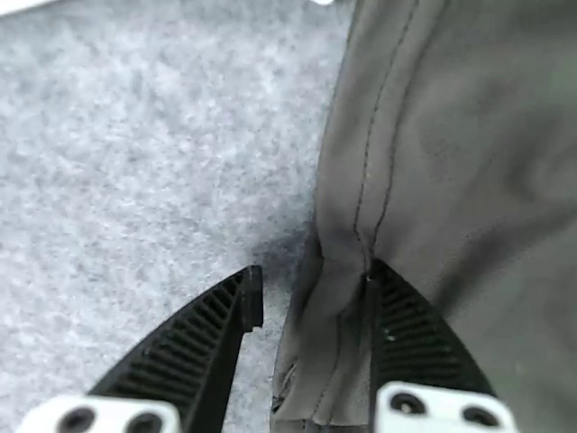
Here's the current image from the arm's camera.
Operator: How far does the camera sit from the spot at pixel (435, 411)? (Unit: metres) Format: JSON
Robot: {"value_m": 0.070}
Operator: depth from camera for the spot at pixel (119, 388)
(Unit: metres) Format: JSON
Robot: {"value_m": 0.080}
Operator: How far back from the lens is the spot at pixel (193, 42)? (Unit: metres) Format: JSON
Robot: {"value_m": 0.079}
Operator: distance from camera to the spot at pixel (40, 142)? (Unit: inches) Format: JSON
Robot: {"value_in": 3.4}
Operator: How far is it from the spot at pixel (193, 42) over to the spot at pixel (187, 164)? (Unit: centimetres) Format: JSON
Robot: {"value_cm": 2.5}
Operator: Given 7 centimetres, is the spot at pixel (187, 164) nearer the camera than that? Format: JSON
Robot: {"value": false}
